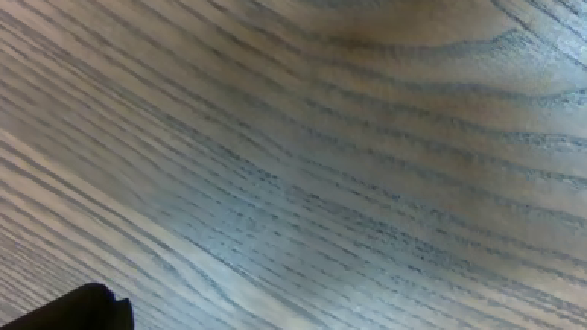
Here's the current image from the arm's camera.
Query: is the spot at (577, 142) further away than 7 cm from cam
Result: Yes.
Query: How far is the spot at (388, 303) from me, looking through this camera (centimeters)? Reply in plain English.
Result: Roughly 17.2 cm.
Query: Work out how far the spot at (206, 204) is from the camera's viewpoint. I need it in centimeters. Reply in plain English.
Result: Roughly 17.6 cm from the viewpoint.
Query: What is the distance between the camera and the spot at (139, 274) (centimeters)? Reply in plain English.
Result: Roughly 19.4 cm.
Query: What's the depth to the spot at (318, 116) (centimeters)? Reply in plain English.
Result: It's 15.5 cm away.
